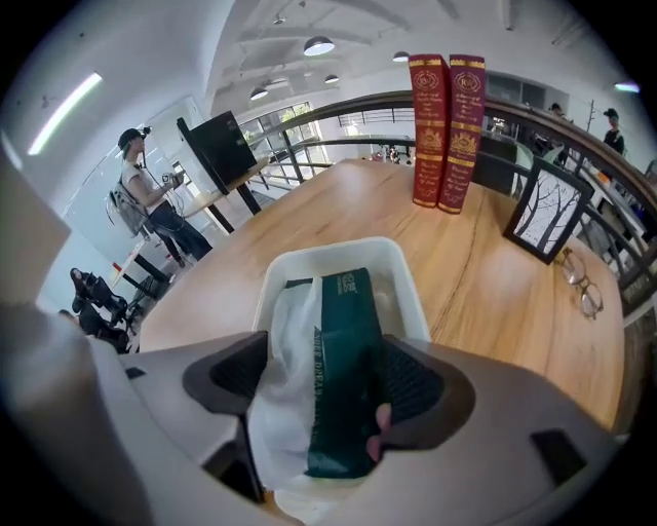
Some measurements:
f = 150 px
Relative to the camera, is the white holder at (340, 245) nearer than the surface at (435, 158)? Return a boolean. true
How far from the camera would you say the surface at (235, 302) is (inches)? 10.3in or so.
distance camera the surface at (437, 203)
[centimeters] Its depth is about 26.6cm.
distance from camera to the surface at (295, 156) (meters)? I'd estimate 1.354m.
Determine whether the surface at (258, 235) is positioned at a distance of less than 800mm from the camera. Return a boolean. true
